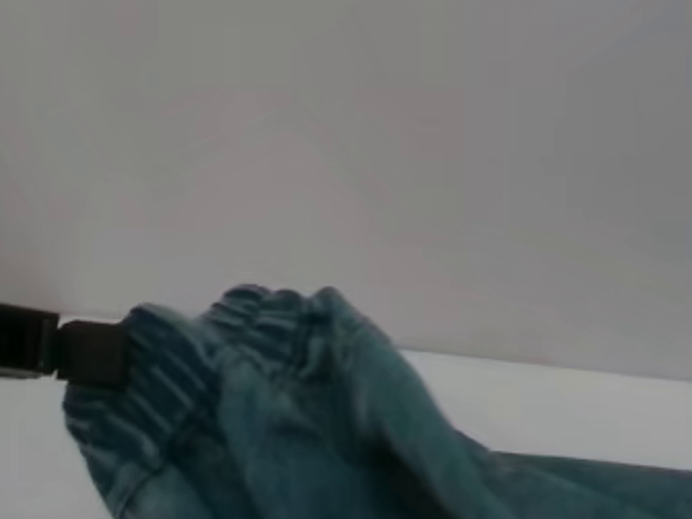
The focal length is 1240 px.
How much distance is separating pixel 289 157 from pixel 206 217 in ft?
0.28

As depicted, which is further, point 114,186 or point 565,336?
point 114,186

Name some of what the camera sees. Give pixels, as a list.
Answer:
- gathered waist [231, 342]

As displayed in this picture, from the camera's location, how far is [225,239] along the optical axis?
0.68m

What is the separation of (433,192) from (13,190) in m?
0.34

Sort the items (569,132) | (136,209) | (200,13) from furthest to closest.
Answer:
(136,209) > (200,13) > (569,132)

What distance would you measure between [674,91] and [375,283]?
207 millimetres

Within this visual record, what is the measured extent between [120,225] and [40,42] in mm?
117

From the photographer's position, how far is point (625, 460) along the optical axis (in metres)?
0.48

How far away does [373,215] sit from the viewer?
0.59 m

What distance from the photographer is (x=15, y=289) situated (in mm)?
862

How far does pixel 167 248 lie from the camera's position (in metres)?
0.71

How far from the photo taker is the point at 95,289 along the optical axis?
2.581ft

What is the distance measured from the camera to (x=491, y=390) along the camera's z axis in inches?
22.32

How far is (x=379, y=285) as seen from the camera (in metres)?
0.62

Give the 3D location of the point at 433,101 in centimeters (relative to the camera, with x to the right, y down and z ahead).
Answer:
(3.8, -6.8, 53.2)

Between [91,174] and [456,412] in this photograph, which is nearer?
[456,412]

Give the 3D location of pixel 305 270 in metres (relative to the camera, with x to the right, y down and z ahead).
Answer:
(-0.021, 0.006, 0.647)
